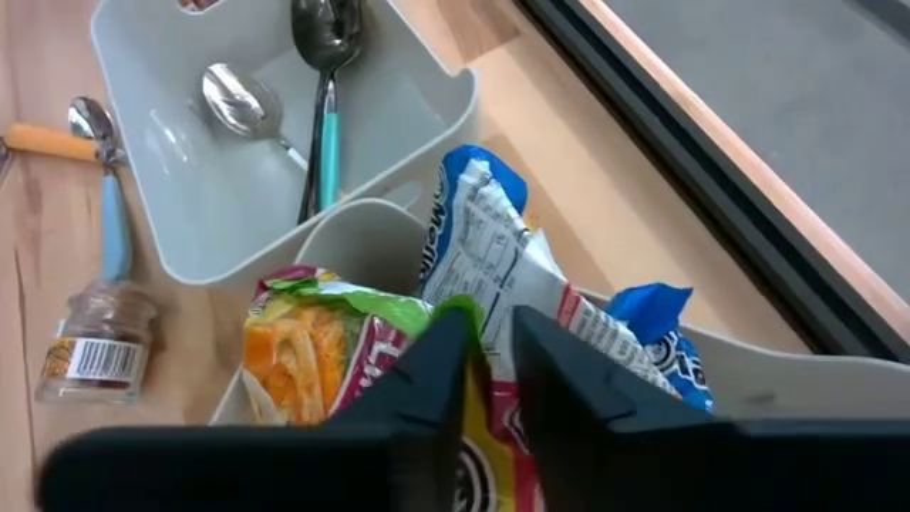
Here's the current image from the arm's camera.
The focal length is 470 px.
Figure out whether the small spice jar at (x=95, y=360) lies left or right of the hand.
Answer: Left.
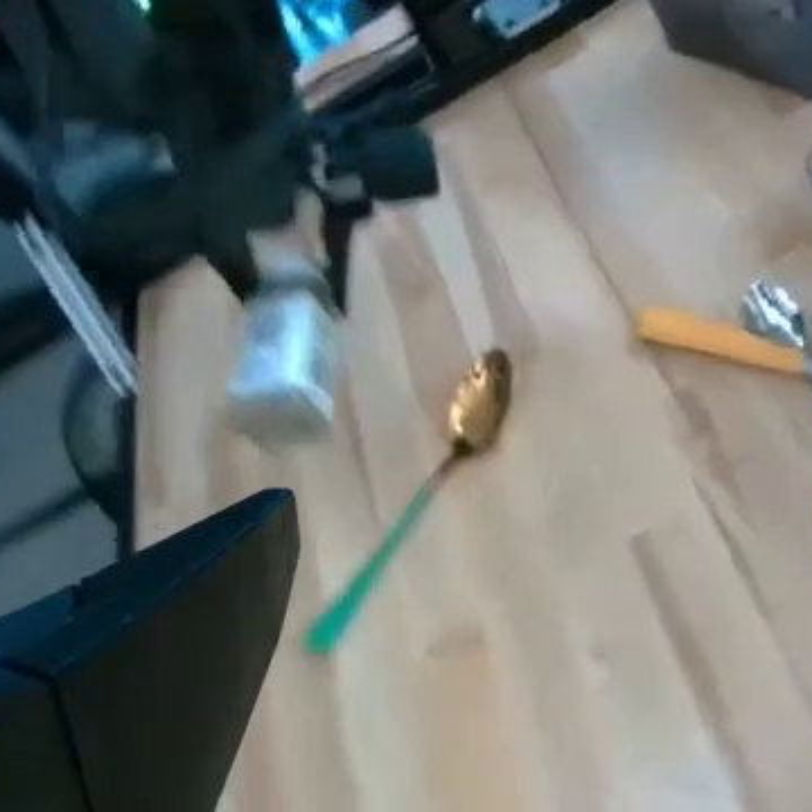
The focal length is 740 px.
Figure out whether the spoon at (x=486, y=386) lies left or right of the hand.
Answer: Left.
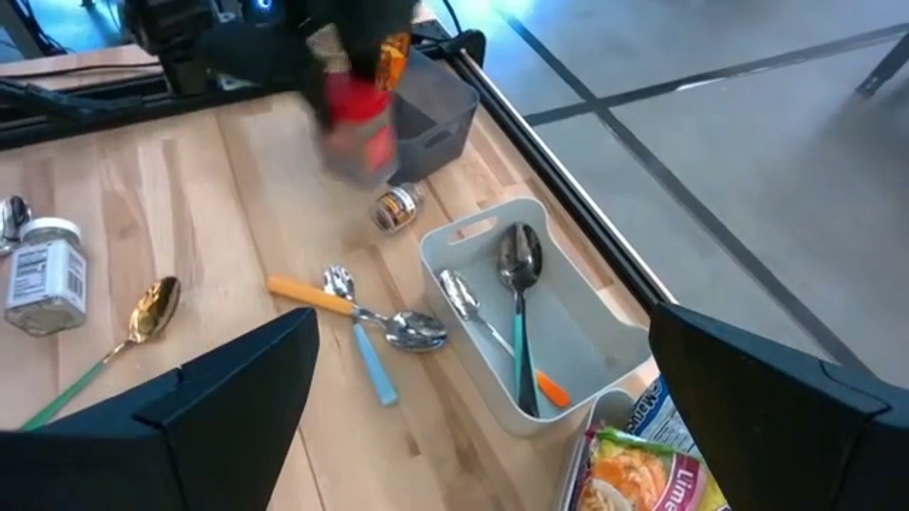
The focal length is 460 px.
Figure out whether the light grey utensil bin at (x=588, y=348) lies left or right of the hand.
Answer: Right.
